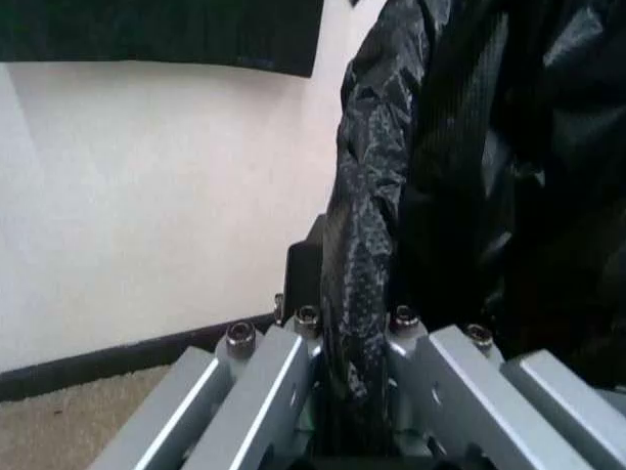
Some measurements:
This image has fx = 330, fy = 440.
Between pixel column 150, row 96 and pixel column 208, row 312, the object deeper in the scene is pixel column 208, row 312.
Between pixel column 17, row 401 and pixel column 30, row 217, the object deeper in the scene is pixel column 17, row 401.
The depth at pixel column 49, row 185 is 14.6 in.
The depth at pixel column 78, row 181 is 15.0 in.
